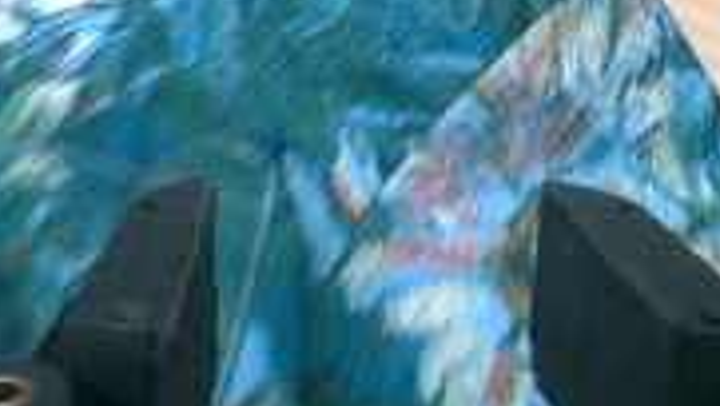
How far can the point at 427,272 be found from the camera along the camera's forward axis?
18.9cm

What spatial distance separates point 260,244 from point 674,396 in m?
0.118

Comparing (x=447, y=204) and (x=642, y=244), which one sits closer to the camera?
(x=642, y=244)

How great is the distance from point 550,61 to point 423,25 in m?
0.031

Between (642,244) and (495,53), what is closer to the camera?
(642,244)

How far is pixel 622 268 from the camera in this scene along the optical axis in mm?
83

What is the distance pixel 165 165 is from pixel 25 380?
0.421ft

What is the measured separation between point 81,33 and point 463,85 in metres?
0.103

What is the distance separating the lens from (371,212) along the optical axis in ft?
0.639

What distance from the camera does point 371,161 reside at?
0.199 m

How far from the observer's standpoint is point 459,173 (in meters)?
0.200

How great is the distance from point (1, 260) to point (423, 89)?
0.102 metres

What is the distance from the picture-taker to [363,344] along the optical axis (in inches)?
7.06

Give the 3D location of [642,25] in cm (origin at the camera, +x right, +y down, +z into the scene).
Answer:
(6.7, -4.2, 20.9)

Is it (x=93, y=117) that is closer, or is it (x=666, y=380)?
(x=666, y=380)

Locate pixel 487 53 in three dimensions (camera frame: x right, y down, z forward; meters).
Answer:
(0.029, -0.035, 0.203)

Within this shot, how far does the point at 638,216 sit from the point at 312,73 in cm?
12.1

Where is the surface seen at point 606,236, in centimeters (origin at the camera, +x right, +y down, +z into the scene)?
(2.5, 0.3, 9.0)

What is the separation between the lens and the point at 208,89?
0.670ft

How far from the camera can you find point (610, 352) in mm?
85

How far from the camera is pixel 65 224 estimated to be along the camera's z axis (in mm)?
187
